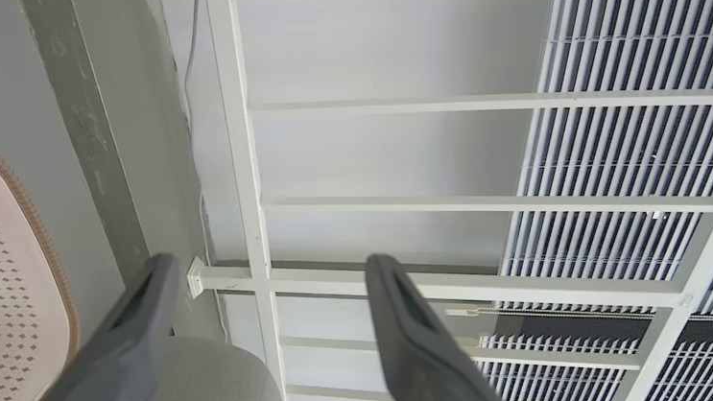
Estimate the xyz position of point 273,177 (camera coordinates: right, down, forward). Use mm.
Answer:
(-205, -58, 1143)

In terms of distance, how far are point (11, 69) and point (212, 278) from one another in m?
0.604

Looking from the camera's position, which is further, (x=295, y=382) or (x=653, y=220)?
(x=295, y=382)

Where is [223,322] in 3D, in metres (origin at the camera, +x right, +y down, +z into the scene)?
(-0.377, 0.350, 1.273)

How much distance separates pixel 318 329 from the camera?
4.318 ft

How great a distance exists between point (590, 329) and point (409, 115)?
0.621m

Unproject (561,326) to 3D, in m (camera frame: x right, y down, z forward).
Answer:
(0.450, 0.283, 1.124)

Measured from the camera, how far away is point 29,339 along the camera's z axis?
458 mm

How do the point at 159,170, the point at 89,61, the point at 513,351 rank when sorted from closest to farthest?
the point at 89,61, the point at 159,170, the point at 513,351

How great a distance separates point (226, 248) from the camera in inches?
47.40

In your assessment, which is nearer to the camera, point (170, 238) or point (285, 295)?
point (170, 238)

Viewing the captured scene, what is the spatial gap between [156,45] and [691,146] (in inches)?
37.92

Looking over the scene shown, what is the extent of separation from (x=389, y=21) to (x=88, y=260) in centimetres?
74.0

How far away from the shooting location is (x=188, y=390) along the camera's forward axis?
0.636 metres

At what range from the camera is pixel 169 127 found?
92.3 centimetres

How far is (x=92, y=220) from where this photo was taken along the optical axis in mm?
739

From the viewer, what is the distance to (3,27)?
54.3 cm

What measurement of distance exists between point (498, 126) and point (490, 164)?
3.58 inches

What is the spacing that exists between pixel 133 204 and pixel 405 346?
0.786 metres

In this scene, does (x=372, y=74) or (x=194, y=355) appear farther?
(x=372, y=74)

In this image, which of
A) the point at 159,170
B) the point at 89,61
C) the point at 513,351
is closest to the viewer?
the point at 89,61

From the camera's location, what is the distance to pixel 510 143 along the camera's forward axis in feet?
3.619

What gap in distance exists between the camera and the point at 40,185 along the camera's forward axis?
604 mm
